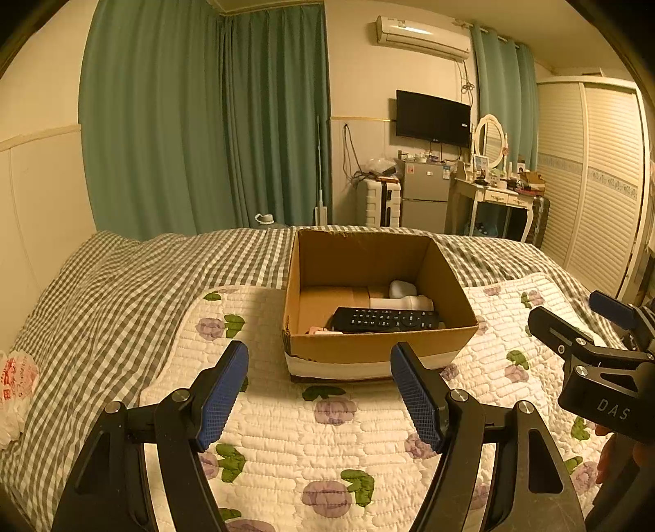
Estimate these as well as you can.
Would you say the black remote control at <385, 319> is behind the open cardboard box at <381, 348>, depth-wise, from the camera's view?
yes
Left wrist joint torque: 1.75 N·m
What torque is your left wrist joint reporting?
1.75 N·m
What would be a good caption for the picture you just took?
An open cardboard box sits on a quilted bed between two pairs of black gripper jaws.
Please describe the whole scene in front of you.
I'm looking across a bed in a bedroom, with an open cardboard box holding a black item and some white items resting on a floral quilt. Black gripper jaws reach in from both lower sides of the view. Behind the bed are green curtains, a wall-mounted TV, an air conditioner, a dressing table and a white wardrobe.
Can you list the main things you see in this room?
I see an open cardboard box, a bed with checked and floral covers, green curtains, a wall-mounted TV, an air conditioner, a small fridge, a suitcase, a dressing table with a mirror and a white wardrobe.
